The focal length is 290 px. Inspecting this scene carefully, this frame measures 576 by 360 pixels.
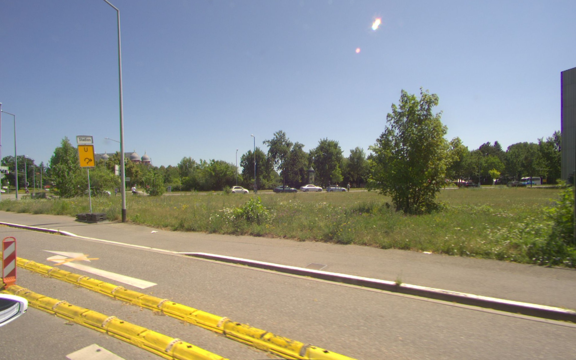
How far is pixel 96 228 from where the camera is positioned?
10.6 metres

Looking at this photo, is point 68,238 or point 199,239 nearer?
point 199,239

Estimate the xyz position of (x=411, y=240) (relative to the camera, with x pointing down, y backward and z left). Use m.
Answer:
(1.18, -6.60, -2.76)

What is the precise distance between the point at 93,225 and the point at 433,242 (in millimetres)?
11606

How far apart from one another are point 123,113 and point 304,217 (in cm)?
843

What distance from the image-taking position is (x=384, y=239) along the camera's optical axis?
6.86 meters

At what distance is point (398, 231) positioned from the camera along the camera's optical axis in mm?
6993

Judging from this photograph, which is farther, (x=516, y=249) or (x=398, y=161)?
(x=398, y=161)

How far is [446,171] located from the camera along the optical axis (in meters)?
13.8

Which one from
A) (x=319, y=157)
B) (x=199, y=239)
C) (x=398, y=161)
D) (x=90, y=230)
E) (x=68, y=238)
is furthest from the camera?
(x=319, y=157)

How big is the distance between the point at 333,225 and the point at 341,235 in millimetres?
467

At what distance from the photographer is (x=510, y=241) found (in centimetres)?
597

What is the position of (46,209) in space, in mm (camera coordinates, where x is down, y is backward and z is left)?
(1302, -16429, 13492)

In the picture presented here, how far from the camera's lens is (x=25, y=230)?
34.9 feet

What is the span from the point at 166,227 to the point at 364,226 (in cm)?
695

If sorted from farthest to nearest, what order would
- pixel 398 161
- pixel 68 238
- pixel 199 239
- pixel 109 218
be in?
pixel 398 161 → pixel 109 218 → pixel 68 238 → pixel 199 239

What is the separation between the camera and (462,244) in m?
6.16

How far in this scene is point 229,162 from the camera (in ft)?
260

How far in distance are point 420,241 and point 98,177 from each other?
35.2m

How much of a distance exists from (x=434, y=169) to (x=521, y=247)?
7.16 m

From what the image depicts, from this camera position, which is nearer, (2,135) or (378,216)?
(378,216)

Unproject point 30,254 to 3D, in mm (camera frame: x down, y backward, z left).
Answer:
(1524, -6797, 5953)

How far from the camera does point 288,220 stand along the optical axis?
9.27 m
